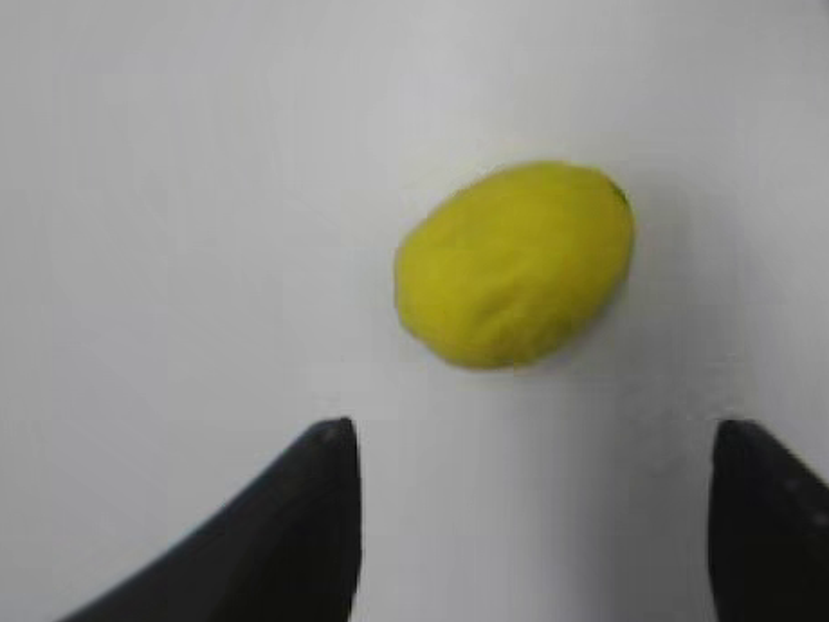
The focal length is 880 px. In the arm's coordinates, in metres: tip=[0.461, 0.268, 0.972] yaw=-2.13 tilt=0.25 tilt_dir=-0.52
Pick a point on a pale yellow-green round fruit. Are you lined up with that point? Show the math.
Pale yellow-green round fruit: pixel (514, 264)
Spot straight below the gripper: (533, 295)
Offset right in the picture ≈ -0.006 m
Offset up in the picture ≈ 0.010 m
Picture right, in the arm's axes = (cos(yaw), sin(yaw)) = (cos(-2.13), sin(-2.13)) = (-0.531, -0.848)
Picture up, in the arm's axes = (-sin(yaw), cos(yaw)) = (0.848, -0.531)
Move = offset right × picture right + offset up × picture up = -0.006 × (-0.531, -0.848) + 0.010 × (0.848, -0.531) = (0.012, 0.000) m
New position = tip + move = (0.461, 0.268) + (0.012, 0.000) = (0.473, 0.268) m
Length of the move = √(0.012² + 0.000²) = 0.012 m
Lined up (within 0.02 m)? 0.012 < 0.02, so yes
